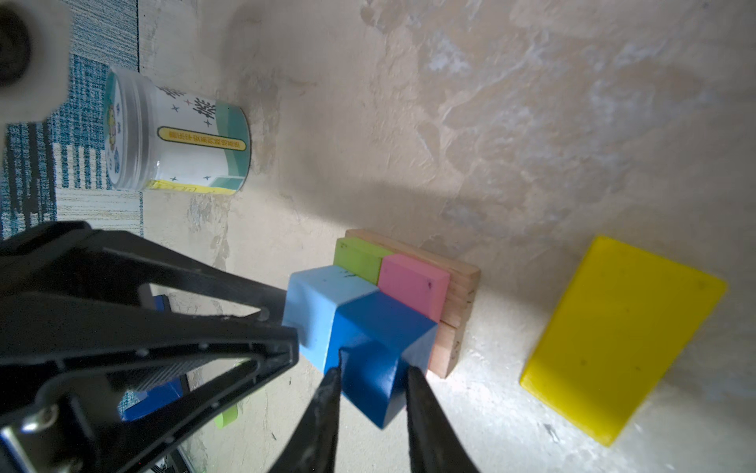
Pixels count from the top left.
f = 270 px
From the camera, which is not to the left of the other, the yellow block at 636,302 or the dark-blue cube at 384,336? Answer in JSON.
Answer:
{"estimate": "the yellow block"}
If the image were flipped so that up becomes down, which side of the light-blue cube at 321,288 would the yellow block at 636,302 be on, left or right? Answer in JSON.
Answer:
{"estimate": "right"}
